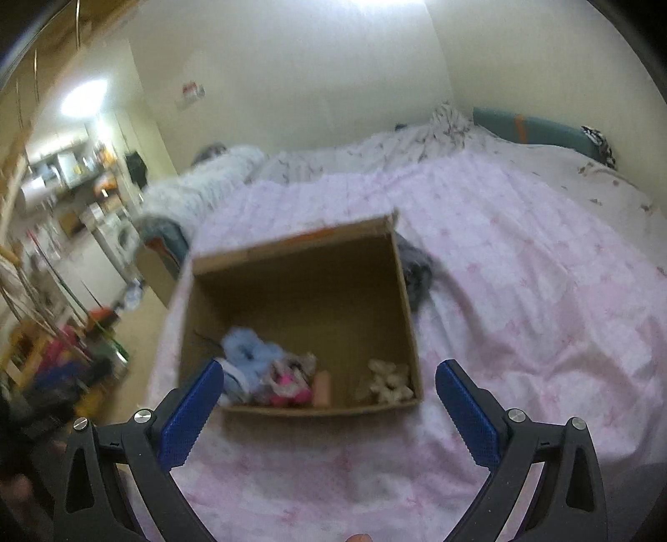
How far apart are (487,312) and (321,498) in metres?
0.31

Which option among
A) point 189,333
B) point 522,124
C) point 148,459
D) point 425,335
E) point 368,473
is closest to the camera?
point 148,459

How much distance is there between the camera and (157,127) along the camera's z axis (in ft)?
4.26

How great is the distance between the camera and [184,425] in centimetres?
6.8

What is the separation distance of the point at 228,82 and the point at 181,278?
4.958 feet

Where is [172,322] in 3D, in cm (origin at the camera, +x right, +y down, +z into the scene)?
(-36.8, 7.8, 50.8)

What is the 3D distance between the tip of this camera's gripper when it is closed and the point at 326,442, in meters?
0.18

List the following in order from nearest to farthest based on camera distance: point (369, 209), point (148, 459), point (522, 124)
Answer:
point (148, 459) → point (369, 209) → point (522, 124)

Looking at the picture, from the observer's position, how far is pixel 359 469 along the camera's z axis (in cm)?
21.8

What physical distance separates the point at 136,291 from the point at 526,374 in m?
2.75

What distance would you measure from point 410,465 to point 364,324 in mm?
190

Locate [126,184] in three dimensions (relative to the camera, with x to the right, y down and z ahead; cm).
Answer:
(-251.6, -128.0, 218.9)

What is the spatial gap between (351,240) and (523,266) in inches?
11.75

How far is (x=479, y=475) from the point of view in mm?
172

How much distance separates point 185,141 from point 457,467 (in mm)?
2100

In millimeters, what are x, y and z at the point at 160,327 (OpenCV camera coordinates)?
(-1159, 261, 1443)

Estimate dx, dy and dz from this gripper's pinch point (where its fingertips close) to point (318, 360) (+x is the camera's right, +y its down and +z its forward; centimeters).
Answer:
(-1.9, 6.0, 20.5)

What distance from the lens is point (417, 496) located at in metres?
0.18

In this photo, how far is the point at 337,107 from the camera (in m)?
1.39

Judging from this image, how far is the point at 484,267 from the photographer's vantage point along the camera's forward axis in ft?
1.22

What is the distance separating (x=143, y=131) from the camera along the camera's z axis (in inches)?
90.83

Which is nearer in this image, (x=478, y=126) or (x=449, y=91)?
(x=478, y=126)

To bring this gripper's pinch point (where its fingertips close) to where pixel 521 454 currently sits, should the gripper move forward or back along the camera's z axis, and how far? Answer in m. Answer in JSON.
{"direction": "back", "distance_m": 0.086}

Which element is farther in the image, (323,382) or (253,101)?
(253,101)

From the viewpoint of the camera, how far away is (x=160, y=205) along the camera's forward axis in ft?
1.99

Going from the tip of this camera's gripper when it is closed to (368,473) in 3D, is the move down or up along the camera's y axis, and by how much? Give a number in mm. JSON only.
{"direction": "down", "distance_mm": 153}

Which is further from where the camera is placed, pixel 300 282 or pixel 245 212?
pixel 245 212
